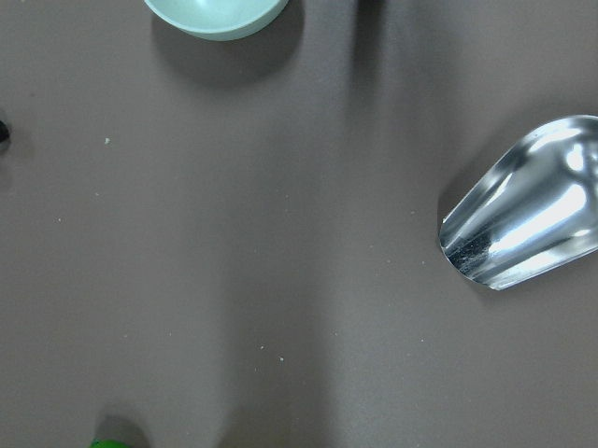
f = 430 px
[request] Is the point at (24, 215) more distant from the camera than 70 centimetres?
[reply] no
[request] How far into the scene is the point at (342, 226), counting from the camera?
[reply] approximately 36.1 centimetres
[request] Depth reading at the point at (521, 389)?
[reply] approximately 34.4 centimetres
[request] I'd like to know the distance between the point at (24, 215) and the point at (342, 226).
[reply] approximately 28.9 centimetres
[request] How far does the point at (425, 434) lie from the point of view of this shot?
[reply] approximately 35.2 centimetres
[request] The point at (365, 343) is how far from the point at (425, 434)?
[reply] approximately 8.8 centimetres
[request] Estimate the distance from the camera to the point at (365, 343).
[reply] approximately 35.8 centimetres
